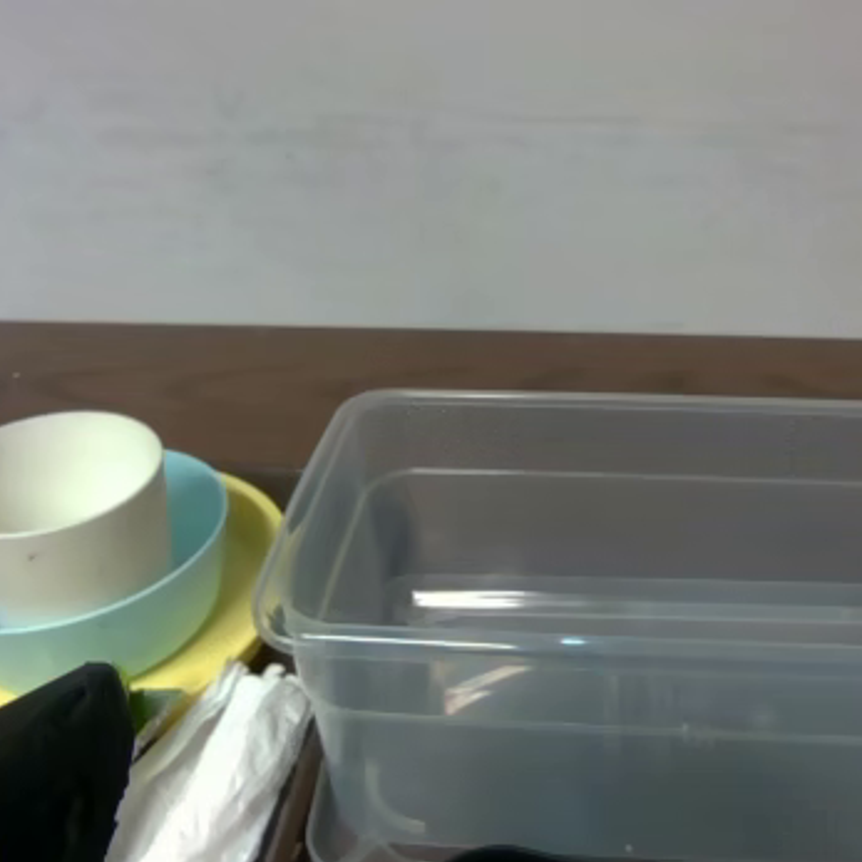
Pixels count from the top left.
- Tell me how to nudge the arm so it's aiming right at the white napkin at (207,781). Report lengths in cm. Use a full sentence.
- To aim the arm at the white napkin at (207,781), jog it 9.7 cm left and 12.8 cm down.
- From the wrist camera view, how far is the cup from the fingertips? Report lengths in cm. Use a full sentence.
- The gap between the jaw tips and the cup is about 27.7 cm.
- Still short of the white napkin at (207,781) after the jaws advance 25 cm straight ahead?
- no
